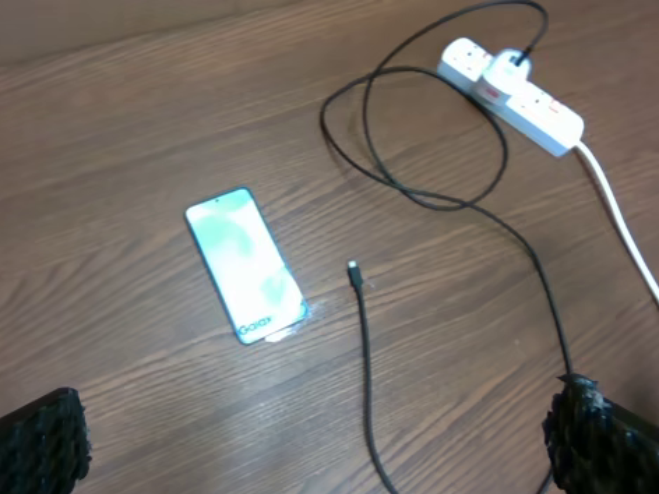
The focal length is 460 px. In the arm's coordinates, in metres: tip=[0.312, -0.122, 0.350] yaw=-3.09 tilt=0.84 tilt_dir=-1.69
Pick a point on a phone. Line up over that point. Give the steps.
Phone: at (257, 288)
Spot straight below the gripper: (234, 421)
Error right in the image: about 0.016 m
Error up in the image: about 0.128 m
Image right, in the arm's axes = (cos(yaw), sin(yaw)) = (cos(-3.09), sin(-3.09)) = (-0.999, -0.052)
Image up, in the arm's axes = (-sin(yaw), cos(yaw)) = (0.052, -0.999)
Move = error right * image right + error up * image up = 0.016 * (-0.999, -0.052) + 0.128 * (0.052, -0.999) = (-0.009, -0.129) m
Goal = tip + move = (0.312, -0.122) + (-0.009, -0.129) = (0.303, -0.251) m
Distance to move = sqrt((-0.009)^2 + (-0.129)^2) = 0.129 m
Lined up to begin with (within 0.02 m)? 0.129 >= 0.02, so no
